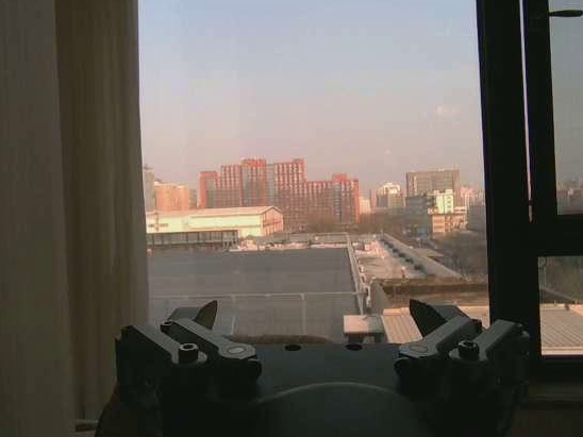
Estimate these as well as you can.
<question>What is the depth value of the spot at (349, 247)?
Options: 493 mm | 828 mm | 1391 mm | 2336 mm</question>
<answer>1391 mm</answer>
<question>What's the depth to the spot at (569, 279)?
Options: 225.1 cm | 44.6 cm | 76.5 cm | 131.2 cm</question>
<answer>131.2 cm</answer>
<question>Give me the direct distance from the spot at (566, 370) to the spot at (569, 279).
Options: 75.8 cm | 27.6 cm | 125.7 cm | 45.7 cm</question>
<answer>27.6 cm</answer>
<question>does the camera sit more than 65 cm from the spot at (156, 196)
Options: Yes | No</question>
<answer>Yes</answer>
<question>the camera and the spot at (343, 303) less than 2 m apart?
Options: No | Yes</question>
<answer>Yes</answer>
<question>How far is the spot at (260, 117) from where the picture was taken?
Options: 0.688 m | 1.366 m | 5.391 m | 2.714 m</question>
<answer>1.366 m</answer>
